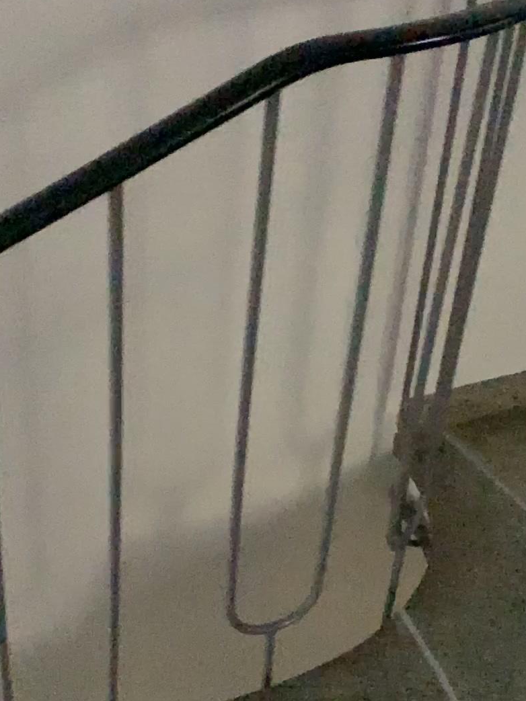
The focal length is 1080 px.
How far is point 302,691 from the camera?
1.53m

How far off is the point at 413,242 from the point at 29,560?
0.86 metres

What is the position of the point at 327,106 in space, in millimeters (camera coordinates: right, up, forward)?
(103, 381, 1725)

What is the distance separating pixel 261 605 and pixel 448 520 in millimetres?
471

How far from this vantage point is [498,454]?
208cm

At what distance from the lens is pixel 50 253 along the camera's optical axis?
62.4 inches

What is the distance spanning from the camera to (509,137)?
1.89m

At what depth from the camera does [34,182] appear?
1515mm

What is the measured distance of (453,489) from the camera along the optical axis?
1.98 metres

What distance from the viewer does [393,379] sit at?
201cm

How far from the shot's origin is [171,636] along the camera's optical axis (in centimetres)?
210

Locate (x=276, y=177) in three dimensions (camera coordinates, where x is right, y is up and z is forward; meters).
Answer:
(0.02, 0.28, 1.75)

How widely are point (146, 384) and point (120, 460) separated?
5.7 inches

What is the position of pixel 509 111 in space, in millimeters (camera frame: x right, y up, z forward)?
(417, 404, 1837)

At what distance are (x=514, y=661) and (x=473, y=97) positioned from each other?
0.90m

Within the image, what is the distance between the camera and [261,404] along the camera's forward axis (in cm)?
194
